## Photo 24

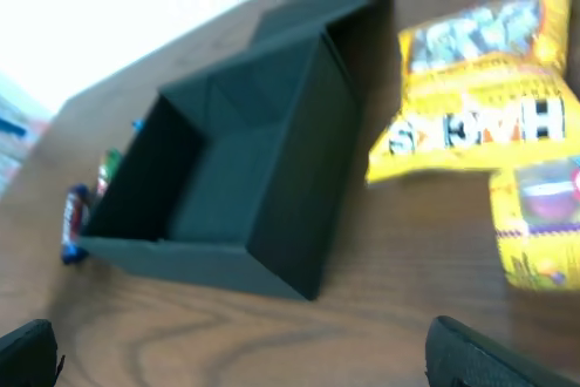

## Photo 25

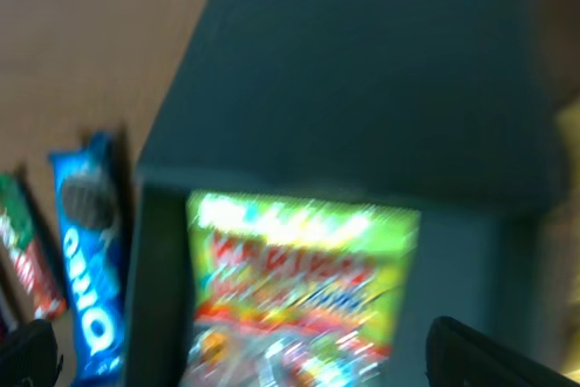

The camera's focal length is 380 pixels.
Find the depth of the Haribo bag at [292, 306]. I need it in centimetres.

24.4

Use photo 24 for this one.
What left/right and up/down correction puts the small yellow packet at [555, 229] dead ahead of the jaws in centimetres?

right: 12.3 / up: 0.4

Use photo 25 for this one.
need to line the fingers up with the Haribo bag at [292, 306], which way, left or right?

right

